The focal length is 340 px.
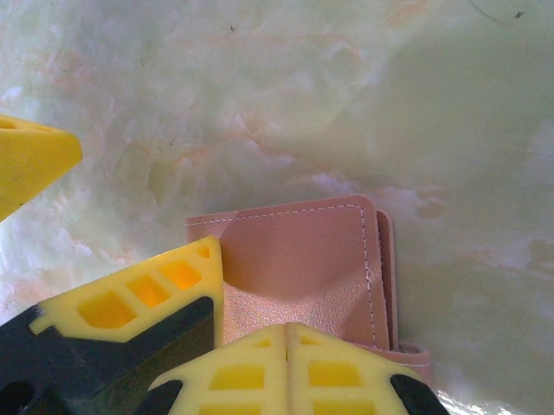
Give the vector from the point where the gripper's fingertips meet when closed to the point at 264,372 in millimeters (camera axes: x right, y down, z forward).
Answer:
(-5, -3, -25)

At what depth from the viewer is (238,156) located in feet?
0.425

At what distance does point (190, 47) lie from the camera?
13.9 centimetres

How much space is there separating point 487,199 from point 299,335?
61 mm

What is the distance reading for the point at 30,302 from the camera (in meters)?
0.227

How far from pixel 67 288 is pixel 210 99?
150 mm

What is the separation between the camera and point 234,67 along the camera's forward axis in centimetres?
12.8

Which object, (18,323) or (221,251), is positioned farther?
(221,251)

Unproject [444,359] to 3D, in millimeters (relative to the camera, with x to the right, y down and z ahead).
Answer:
(47, 44, 96)

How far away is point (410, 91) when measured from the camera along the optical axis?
96mm

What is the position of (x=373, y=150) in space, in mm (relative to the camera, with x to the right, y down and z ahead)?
(29, -18, 103)

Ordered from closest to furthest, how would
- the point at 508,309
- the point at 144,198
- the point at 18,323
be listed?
1. the point at 18,323
2. the point at 508,309
3. the point at 144,198

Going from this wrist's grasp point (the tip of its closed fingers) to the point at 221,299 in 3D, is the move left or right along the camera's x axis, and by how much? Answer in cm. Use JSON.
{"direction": "left", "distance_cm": 1.8}

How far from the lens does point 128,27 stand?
0.519 ft

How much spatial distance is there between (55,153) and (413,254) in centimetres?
15.9

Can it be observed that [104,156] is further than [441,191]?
Yes

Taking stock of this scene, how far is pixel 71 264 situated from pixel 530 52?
229 millimetres

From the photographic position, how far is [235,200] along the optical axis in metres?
0.131

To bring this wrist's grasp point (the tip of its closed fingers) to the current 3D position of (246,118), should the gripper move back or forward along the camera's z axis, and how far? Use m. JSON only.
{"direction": "forward", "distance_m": 0.034}

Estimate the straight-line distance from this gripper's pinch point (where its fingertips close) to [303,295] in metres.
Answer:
0.020

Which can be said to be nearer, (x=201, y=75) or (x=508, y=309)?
(x=508, y=309)

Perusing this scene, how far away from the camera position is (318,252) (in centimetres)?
10.7

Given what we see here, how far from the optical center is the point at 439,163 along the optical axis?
3.70 inches

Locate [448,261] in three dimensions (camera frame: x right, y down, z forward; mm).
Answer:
(48, 15, 94)

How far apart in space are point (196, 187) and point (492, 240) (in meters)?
0.107

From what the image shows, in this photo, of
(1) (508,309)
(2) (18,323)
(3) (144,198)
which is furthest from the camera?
(3) (144,198)

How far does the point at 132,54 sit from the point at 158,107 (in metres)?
0.032
